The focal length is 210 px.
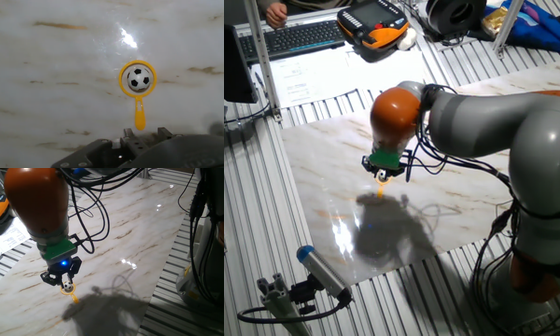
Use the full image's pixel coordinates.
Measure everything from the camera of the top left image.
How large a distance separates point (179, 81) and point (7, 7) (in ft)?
0.98

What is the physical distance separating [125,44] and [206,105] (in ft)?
0.52

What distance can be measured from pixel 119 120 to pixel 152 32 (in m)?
0.15

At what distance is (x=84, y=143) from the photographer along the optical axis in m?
0.34

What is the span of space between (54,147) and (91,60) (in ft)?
0.50

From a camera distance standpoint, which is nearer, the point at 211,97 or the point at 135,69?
the point at 135,69

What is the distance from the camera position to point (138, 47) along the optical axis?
0.34 m

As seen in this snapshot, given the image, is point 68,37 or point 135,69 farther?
point 68,37

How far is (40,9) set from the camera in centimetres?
34.1

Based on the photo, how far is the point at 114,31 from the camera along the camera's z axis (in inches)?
13.24

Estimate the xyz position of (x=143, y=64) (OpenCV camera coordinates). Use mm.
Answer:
(50, -30, 332)

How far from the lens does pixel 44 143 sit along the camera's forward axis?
338 millimetres

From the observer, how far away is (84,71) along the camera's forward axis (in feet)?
1.11

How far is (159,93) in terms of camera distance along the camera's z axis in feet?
1.09

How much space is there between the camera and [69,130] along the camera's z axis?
13.27 inches

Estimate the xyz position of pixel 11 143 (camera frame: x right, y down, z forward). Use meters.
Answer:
(-0.162, 0.096, 0.339)
